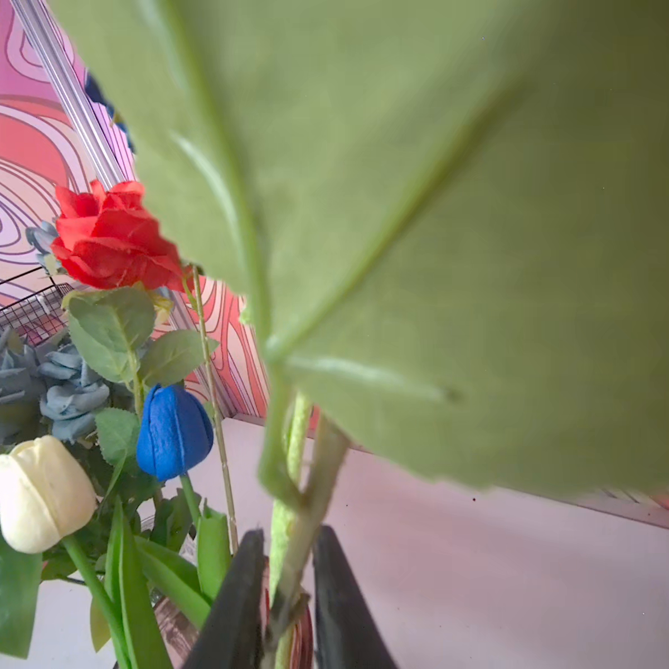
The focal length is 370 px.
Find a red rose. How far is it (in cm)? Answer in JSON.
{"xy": [110, 247], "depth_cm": 20.3}
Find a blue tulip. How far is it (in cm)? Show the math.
Pixel: (177, 428)
Opposite edges: (141, 428), (213, 441)
Size in the image = sqrt((213 - 141)^2 + (441 - 428)^2) = 73 px
Physical size: about 3.7 cm
Depth = focal length * physical size / size in the image = 370 * 3.7 / 73 = 18.8 cm
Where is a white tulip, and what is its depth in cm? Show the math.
Pixel: (47, 500)
Opposite edges: (14, 448), (62, 537)
Size in the image = sqrt((62 - 14)^2 + (537 - 448)^2) = 101 px
Physical size: about 4.4 cm
Depth = focal length * physical size / size in the image = 370 * 4.4 / 101 = 16.1 cm
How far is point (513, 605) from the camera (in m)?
0.328
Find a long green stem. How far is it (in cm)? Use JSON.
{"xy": [73, 547], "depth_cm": 18.3}
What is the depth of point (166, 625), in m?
0.187
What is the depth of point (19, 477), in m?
0.166
